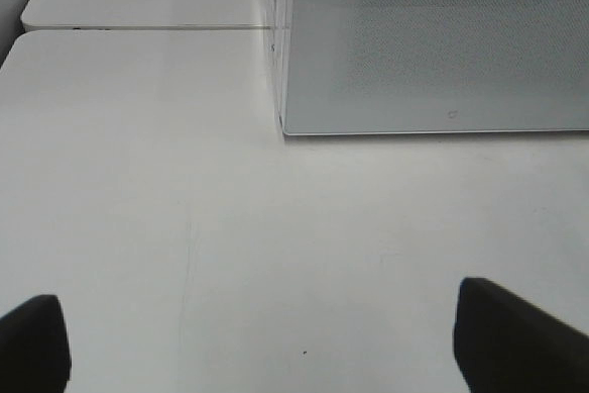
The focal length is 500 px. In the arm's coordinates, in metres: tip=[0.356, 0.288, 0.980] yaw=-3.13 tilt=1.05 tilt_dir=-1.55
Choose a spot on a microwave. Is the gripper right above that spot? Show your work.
Microwave: pixel (383, 56)
Going straight down, the gripper lands: below the image
Offset right in the image ~ 0.113 m
Offset up in the image ~ 0.343 m
Image right, in the arm's axes = (cos(yaw), sin(yaw)) = (cos(-3.13), sin(-3.13)) = (-1.000, -0.012)
Image up, in the arm's axes = (-sin(yaw), cos(yaw)) = (0.012, -1.000)
Move = offset right * image right + offset up * image up = 0.113 * (-1.000, -0.012) + 0.343 * (0.012, -1.000) = (-0.109, -0.344) m
Goal = tip + move = (0.356, 0.288) + (-0.109, -0.344) = (0.247, -0.056) m
Length of the move = sqrt((-0.109)**2 + (-0.344)**2) = 0.361 m
Lined up (within 0.02 m)? 0.361 >= 0.02, so no
